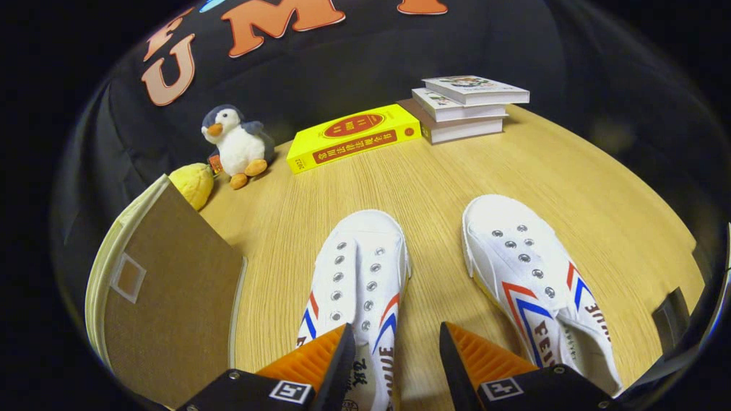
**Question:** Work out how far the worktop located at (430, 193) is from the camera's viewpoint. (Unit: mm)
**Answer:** 303

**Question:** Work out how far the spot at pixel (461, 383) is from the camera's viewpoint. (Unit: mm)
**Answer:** 65

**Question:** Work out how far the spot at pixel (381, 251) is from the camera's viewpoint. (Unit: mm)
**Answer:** 192

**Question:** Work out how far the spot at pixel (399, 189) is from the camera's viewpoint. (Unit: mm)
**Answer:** 327

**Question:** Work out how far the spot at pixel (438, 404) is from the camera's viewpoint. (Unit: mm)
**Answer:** 108

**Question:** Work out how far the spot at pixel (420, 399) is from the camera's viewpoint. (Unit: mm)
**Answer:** 117

